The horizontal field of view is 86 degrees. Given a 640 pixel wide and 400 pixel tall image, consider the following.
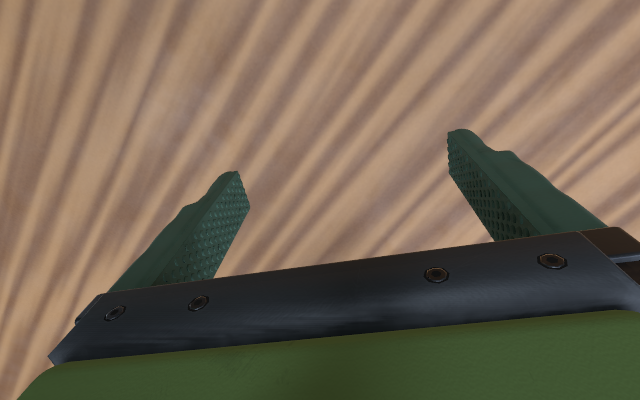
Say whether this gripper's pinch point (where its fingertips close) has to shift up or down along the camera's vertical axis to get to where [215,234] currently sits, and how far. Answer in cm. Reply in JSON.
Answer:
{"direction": "down", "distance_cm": 3.0}

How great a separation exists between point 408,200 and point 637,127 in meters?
0.241

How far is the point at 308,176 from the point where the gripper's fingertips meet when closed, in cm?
22.2

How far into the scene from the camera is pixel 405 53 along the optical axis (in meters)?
0.337

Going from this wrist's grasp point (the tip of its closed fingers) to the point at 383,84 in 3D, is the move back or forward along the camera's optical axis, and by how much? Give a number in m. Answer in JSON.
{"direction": "forward", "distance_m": 0.167}

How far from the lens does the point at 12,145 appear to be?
0.415 metres

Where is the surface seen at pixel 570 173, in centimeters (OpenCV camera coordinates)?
(27.8, -2.9, 38.0)

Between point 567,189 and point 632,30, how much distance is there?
0.532ft

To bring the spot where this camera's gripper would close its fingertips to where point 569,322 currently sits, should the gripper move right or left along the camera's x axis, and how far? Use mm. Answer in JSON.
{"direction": "right", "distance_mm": 25}

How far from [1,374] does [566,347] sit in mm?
910

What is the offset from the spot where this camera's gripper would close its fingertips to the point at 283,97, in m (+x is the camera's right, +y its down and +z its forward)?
(-0.051, -0.094, 0.180)

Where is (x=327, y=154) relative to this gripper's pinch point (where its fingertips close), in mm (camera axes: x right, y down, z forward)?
(-3, -37, 206)

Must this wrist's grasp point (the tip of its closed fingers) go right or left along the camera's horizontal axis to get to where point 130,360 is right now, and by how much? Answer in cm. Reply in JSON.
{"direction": "left", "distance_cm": 4.7}

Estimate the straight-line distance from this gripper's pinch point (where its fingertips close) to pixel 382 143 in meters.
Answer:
0.209

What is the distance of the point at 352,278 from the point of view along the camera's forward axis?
7.1 cm

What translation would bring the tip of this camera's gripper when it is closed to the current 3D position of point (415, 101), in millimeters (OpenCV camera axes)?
(88, -88, 172)

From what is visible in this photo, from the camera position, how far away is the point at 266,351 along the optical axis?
0.058 m

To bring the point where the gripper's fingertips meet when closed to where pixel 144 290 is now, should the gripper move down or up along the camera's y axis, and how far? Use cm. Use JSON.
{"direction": "down", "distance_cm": 3.7}

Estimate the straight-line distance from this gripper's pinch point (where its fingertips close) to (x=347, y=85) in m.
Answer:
0.200

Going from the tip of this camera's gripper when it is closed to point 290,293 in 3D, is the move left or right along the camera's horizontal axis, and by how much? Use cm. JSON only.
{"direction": "left", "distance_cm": 1.8}
